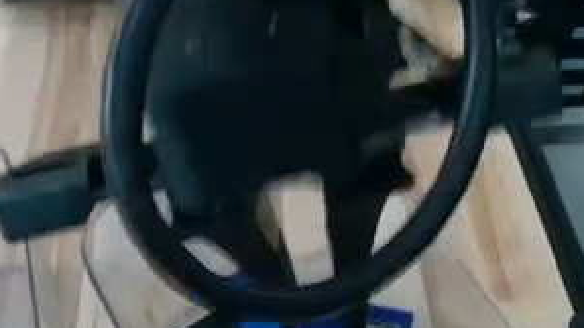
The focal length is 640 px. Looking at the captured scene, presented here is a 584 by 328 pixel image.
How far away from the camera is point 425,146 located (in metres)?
0.493

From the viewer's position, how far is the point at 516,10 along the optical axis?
2.244 feet

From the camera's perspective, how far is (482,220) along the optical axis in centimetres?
44.4

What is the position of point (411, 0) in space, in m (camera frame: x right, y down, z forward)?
(0.115, -0.153, 0.616)

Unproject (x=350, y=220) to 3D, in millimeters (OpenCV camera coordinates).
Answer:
(20, 19, 212)

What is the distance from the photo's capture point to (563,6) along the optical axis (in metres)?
0.670

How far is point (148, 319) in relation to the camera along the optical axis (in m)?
0.398

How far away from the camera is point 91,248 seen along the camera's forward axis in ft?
1.427

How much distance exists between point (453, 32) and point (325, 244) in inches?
10.29

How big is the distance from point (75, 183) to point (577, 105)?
0.712 meters

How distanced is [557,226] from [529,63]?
0.915ft

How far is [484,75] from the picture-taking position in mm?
159

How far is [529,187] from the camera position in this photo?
465mm

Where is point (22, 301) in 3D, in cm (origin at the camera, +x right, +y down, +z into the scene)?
(-16.9, 8.7, 40.9)

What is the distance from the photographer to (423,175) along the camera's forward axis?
474 millimetres

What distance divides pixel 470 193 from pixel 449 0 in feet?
0.771
